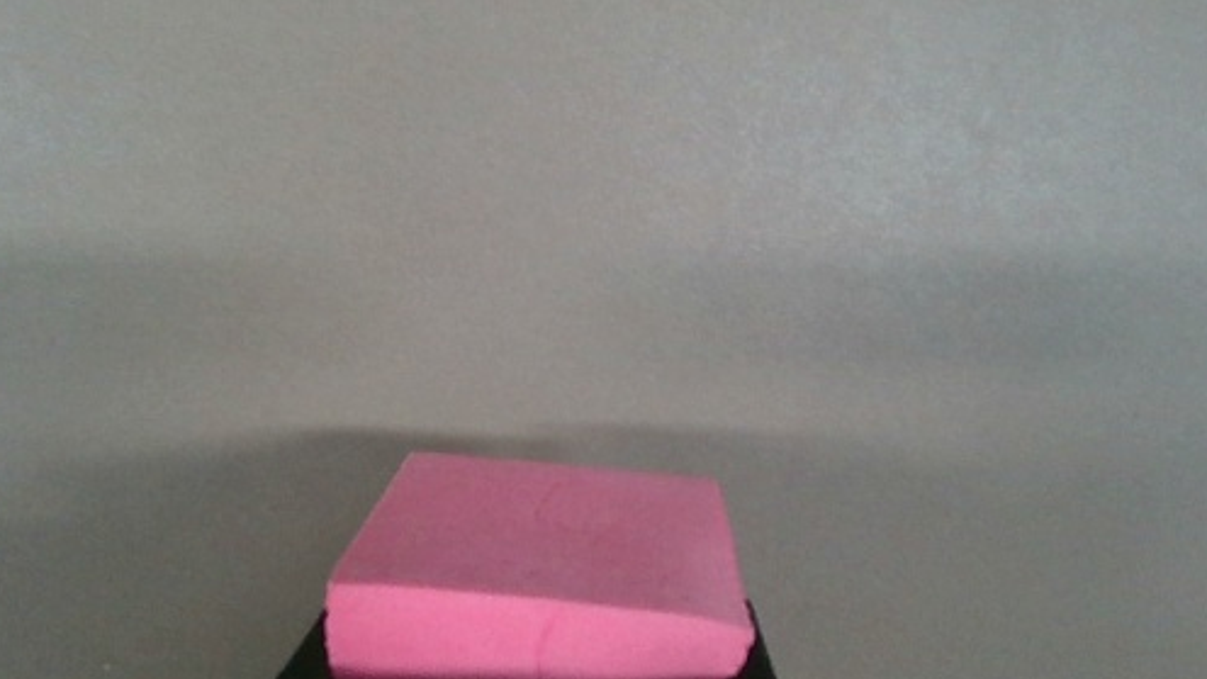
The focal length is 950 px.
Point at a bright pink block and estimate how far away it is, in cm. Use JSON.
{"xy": [539, 629], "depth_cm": 12.9}
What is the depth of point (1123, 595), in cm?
27.7
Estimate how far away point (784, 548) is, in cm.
25.8
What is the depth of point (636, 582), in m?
0.137
